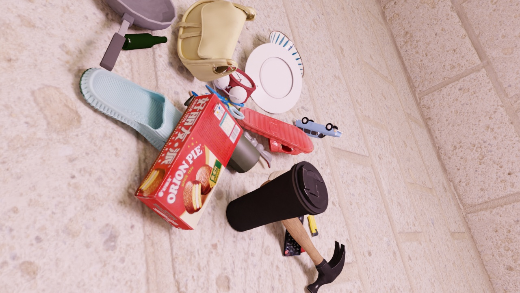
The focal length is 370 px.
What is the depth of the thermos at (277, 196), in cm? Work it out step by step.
Opposite edges: (230, 226), (323, 180)
Real span across the line of sight ≈ 21.4 cm
Span in the image = sqrt((323 - 230)^2 + (226 - 180)^2) = 104 px
Distance from the camera = focal length * real span / span in the image = 370 * 21.4 / 104 = 76.1 cm
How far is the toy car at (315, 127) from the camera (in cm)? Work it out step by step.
Opposite edges: (294, 122), (341, 134)
Real span across the line of sight ≈ 15.3 cm
Span in the image = sqrt((341 - 294)^2 + (134 - 122)^2) = 49 px
Distance from the camera = focal length * real span / span in the image = 370 * 15.3 / 49 = 115.5 cm
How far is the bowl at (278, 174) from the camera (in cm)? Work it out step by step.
Opposite edges: (271, 173), (307, 218)
Real span across the line of sight ≈ 15.3 cm
Span in the image = sqrt((307 - 271)^2 + (218 - 173)^2) = 58 px
Distance from the camera = focal length * real span / span in the image = 370 * 15.3 / 58 = 97.6 cm
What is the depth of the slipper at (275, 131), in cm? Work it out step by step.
Opposite edges: (237, 120), (313, 149)
Real span across the line of sight ≈ 22.1 cm
Span in the image = sqrt((313 - 237)^2 + (149 - 120)^2) = 81 px
Distance from the camera = focal length * real span / span in the image = 370 * 22.1 / 81 = 101.0 cm
